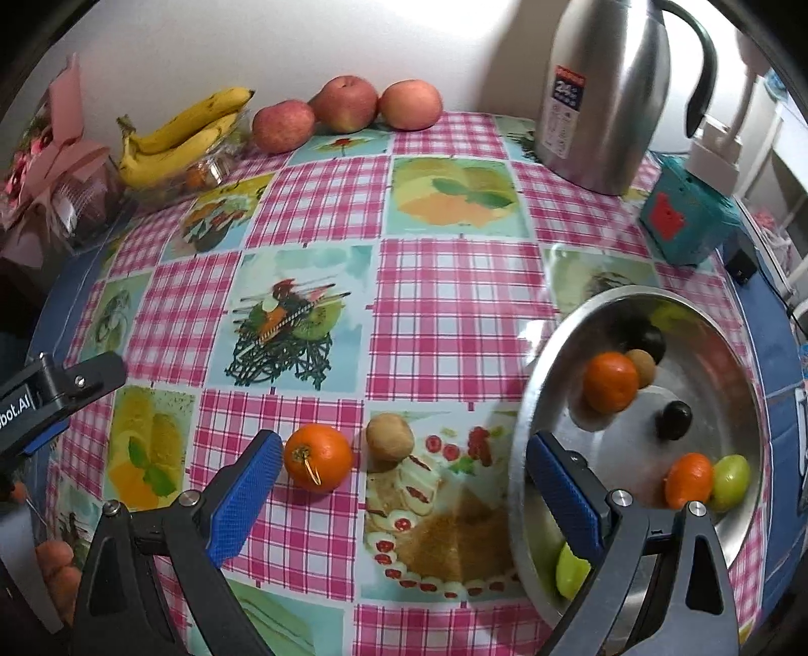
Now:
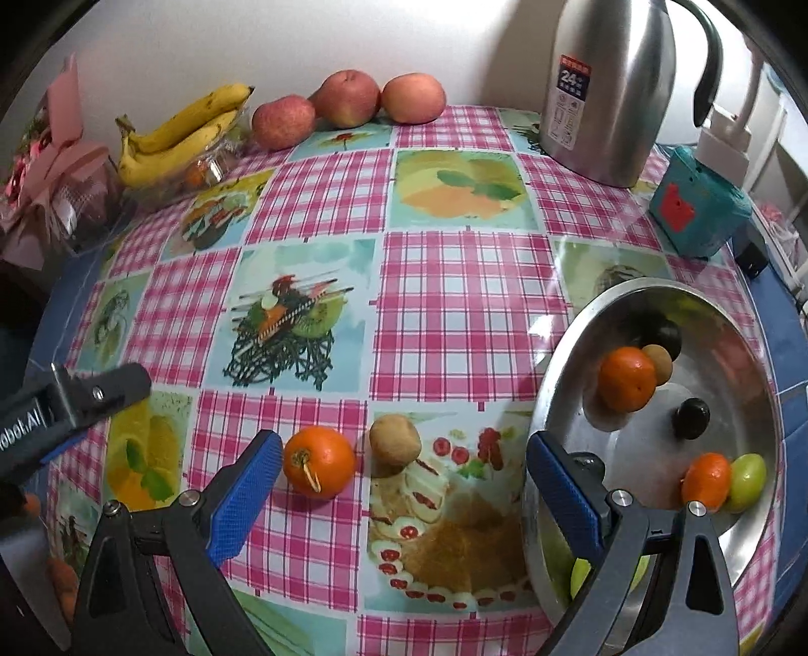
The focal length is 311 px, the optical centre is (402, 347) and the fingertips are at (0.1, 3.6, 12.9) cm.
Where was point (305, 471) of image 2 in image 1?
[306, 466]
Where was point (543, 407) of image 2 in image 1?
[528, 408]
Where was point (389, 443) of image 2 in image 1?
[384, 440]
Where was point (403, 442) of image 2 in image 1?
[397, 439]
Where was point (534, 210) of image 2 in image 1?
[525, 218]
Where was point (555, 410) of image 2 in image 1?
[540, 411]
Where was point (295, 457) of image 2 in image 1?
[296, 453]
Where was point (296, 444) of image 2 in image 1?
[297, 441]
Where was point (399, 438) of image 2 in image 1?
[394, 435]
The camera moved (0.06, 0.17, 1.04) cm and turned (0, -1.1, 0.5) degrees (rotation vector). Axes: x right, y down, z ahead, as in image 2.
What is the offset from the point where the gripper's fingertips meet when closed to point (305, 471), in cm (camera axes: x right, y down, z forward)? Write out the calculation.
Match in image 1: (306, 466)
Lens distortion: small
Corrected for the turn = (306, 466) rotated by (0, 1.1, -0.5) degrees = (314, 466)
Disparity in x = 314 - 305 = 9 px, too small to triangulate
Depth by eye: about 12.4 cm
Right of the camera: about -4.3 cm
Down from the camera: about 5.5 cm
From the fingertips = (right, down, depth) - fingertips = (-4.3, 5.5, 12.4) - (0.1, 3.6, 12.9) = (-4.4, 1.9, -0.5) cm
Between the fingers? maybe
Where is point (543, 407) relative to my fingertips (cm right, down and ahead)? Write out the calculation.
Match in image 1: (528, 408)
Lens distortion: small
Corrected for the turn = (528, 408) rotated by (0, 1.1, -0.5) degrees = (536, 407)
Disparity in x = 536 - 543 = -7 px, too small to triangulate
Depth by eye: about 12.7 cm
Right of the camera: about 6.3 cm
Down from the camera: about 2.7 cm
From the fingertips = (right, down, depth) - fingertips = (6.3, 2.7, 12.7) - (0.1, 3.6, 12.9) = (6.2, -0.9, -0.2) cm
Between the fingers? no
